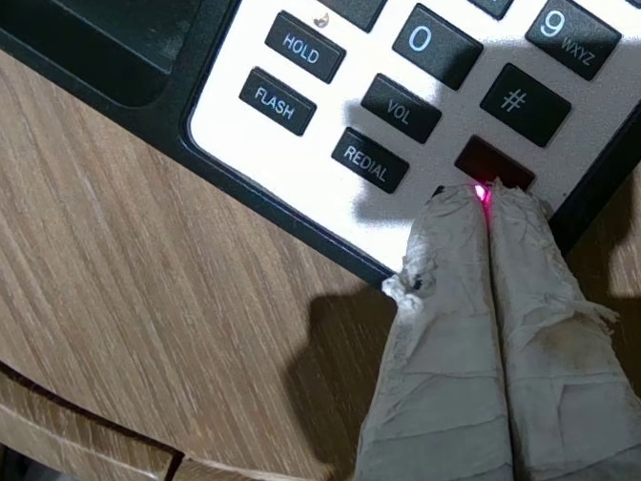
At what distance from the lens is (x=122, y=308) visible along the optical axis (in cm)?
18.5

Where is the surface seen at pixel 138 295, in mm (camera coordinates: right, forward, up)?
(-50, 184, -16)

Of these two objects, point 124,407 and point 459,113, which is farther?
point 124,407

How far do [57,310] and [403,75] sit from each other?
125 millimetres

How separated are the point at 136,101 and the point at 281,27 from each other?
0.037m

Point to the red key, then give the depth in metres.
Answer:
(497,162), 0.118 metres

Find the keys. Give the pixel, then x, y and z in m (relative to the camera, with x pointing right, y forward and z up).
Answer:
[437,40], at (0.022, 0.113, 0.037)

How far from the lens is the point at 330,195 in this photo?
13.2 cm

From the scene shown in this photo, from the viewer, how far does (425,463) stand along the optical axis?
7.1 centimetres

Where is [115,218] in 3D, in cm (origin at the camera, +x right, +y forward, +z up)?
(-5.4, 17.9, 0.6)

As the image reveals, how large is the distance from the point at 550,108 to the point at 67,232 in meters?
0.134

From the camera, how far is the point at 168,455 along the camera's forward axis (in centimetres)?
19.3

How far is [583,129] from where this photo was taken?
0.112 metres

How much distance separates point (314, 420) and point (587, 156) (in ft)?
0.356

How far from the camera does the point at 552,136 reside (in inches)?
4.50

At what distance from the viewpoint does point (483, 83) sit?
0.115m

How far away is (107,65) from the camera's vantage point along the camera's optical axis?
140 mm

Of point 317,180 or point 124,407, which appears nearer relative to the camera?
point 317,180

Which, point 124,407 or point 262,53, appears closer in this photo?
point 262,53
